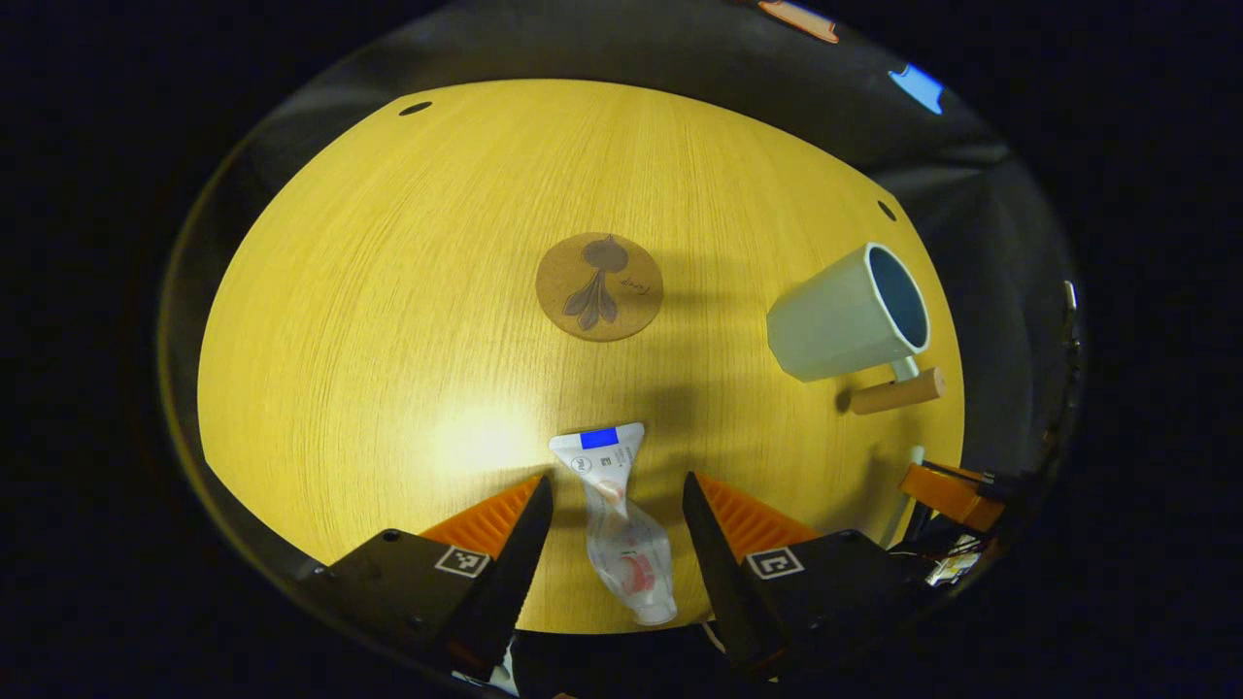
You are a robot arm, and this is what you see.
Judging by the image, how wide do you think the round cork coaster is in inches? Return JSON.
Answer: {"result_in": 3}
depth check: the toothpaste vs the round cork coaster, which is farther
Return JSON.
Answer: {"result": "round cork coaster"}
